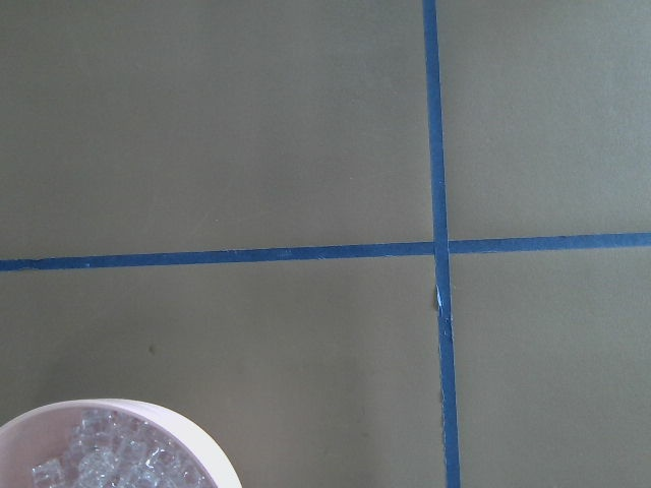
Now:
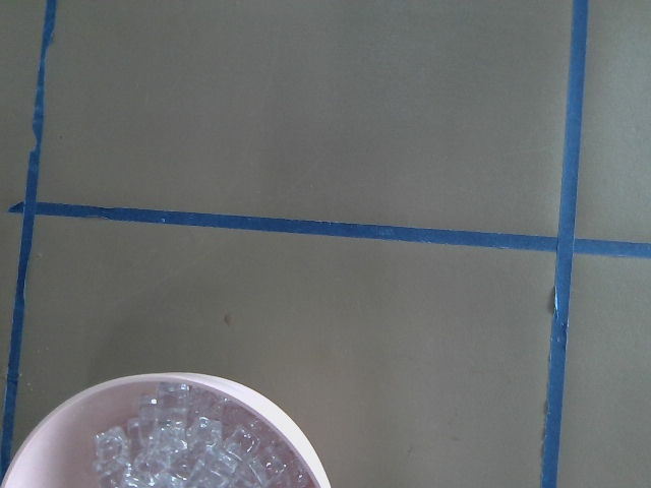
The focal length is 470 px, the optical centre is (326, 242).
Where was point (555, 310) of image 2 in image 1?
[439, 307]
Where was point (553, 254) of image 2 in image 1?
[432, 257]
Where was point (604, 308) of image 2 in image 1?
[482, 300]
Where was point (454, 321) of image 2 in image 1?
[352, 327]
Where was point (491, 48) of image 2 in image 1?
[359, 83]
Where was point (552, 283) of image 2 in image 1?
[434, 282]
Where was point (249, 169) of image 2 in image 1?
[160, 210]
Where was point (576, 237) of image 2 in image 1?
[449, 239]
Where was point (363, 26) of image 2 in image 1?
[248, 76]
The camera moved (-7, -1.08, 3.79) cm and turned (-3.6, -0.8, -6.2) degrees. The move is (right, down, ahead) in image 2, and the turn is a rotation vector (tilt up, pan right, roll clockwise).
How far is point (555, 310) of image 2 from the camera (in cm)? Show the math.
Match in image 1: (439, 307)
Lens distortion: small
Without the rotation = (439, 307) rotated by (3.6, 0.8, 6.2) degrees = (439, 289)
Disparity in x = 439 - 555 = -116 px
Pixels from centre = 439 - 326 = 113 px
Depth = (focal length * move right - pixels from centre * move ahead) / disparity = (470 * (-7) - 113 * 3.79) / (-116) = (-3290 - 428.27) / (-116) = -3718.27 / (-116) = 32.1 cm
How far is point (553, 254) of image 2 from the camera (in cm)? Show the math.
Match in image 1: (432, 257)
Lens distortion: small
Without the rotation = (432, 257) rotated by (3.6, 0.8, 6.2) degrees = (438, 239)
Disparity in x = 438 - 553 = -115 px
Pixels from centre = 438 - 326 = 112 px
Depth = (focal length * move right - pixels from centre * move ahead) / disparity = (470 * (-7) - 112 * 3.79) / (-115) = (-3290 - 424.48) / (-115) = -3714.48 / (-115) = 32.3 cm
